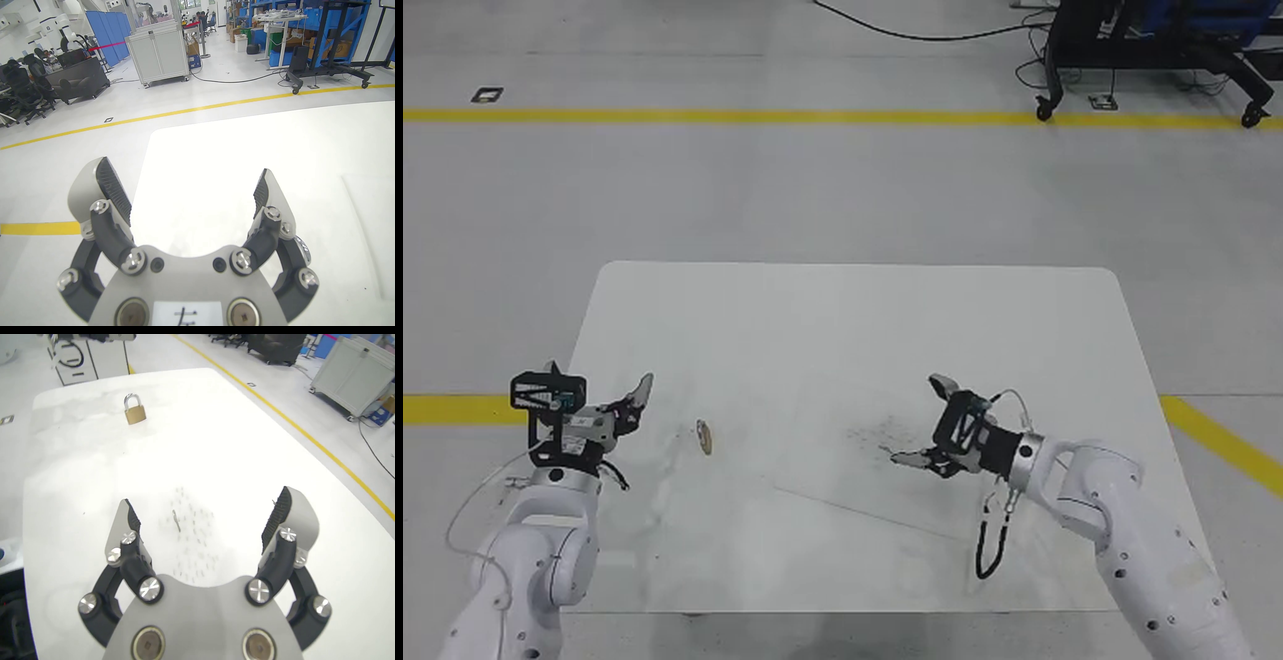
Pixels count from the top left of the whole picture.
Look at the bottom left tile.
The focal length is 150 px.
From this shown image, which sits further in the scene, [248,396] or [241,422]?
[248,396]

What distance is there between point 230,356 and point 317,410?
86.67 inches

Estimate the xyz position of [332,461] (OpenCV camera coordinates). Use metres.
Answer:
(1.393, -0.291, 1.520)

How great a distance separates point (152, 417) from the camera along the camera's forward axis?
14.76 inches

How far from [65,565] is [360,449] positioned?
2.762 m

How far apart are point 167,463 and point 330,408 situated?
10.524ft

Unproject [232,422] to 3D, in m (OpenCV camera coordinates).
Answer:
(0.088, -0.185, 0.404)

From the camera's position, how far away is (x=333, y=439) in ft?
5.799

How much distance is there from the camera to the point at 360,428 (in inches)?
81.69

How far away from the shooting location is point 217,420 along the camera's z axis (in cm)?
40.1

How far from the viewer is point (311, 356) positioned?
4562mm

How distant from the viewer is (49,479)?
251 millimetres

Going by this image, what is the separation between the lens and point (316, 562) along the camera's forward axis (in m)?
0.227

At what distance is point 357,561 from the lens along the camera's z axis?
0.768ft

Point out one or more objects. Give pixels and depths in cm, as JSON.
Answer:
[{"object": "small brass padlock", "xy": [135, 410], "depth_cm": 33.9}]

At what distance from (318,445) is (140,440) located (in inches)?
79.18

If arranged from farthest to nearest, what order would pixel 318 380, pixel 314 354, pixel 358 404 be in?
pixel 314 354, pixel 318 380, pixel 358 404

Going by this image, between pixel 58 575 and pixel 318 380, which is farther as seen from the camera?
pixel 318 380
